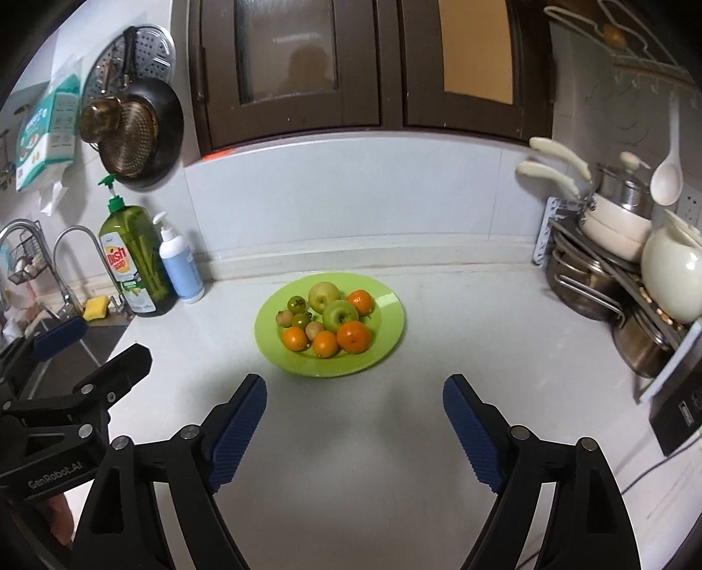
How far does the green apple at column 340, row 314 sit from the lime-green plate at column 386, row 333? 0.068 m.
I want to know how far the lime-green plate at column 386, row 333 is from the camera. 0.365 m.
how far away is the spot at column 425, row 439 from the spot at column 219, row 445 0.245 m.
Tell which is farther away: the green apple at column 340, row 314 or the spot at column 458, row 284. The spot at column 458, row 284.
